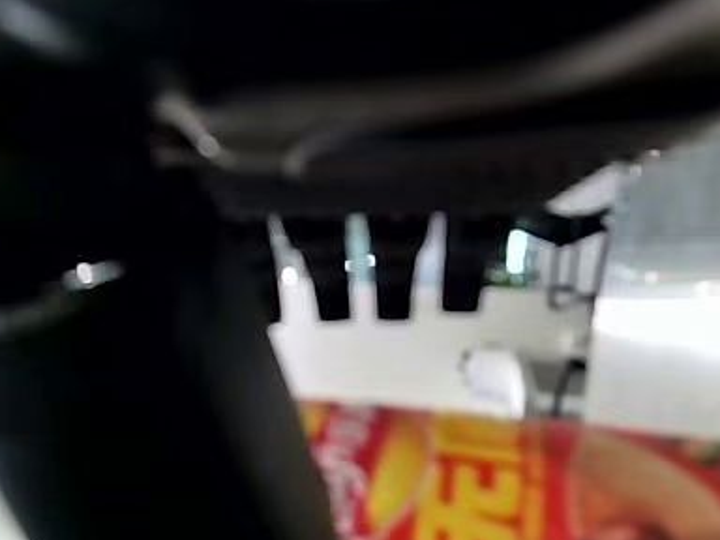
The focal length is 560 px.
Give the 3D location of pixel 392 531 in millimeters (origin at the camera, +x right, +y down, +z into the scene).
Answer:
(8, 61, 125)

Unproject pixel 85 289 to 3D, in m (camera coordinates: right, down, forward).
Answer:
(-0.027, 0.002, 0.058)

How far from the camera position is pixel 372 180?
2.79 inches

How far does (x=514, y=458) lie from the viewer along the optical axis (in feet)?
0.438

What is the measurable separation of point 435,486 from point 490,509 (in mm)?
14

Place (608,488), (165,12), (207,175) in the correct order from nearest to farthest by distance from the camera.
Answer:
(165,12)
(207,175)
(608,488)

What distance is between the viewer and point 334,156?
64 millimetres

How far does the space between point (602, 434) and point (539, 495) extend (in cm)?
2.9

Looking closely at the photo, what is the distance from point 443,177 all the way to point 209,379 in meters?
0.036

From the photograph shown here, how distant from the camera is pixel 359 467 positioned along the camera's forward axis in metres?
0.131

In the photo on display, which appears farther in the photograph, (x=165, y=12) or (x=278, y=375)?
(x=278, y=375)

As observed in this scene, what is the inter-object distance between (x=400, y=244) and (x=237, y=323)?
0.062 metres

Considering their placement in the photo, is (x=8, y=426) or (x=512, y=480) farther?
(x=512, y=480)

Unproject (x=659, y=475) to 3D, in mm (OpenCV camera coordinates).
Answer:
(73, 50, 130)

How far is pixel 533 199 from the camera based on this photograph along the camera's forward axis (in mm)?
77

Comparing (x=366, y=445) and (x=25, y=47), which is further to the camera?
(x=366, y=445)

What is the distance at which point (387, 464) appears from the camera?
13.1 centimetres

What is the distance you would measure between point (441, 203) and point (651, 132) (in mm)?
29

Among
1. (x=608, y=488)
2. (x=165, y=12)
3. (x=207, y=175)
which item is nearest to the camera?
(x=165, y=12)

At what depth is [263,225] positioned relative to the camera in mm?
116

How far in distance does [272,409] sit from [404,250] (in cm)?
6.3

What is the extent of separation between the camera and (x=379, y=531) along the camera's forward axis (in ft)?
0.410

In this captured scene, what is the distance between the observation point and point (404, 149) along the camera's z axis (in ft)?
0.203
